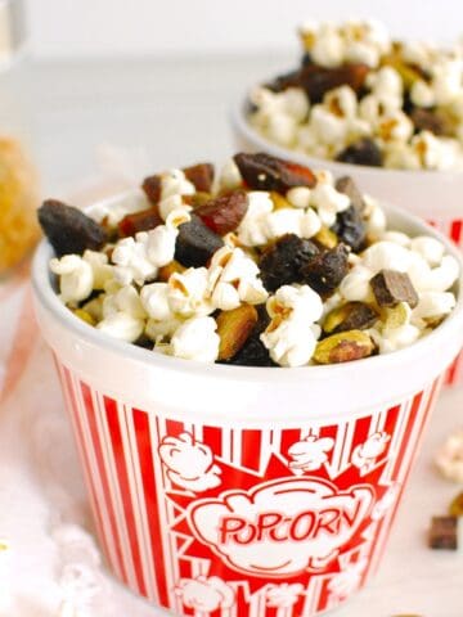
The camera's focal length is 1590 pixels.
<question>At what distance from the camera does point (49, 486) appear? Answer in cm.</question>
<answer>about 55.9cm</answer>
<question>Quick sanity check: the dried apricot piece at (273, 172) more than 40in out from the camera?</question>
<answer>no</answer>
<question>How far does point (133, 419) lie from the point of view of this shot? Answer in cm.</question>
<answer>about 48.2cm</answer>
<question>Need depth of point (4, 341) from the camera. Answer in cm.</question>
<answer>about 62.9cm</answer>
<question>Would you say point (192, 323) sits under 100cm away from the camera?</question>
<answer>yes</answer>
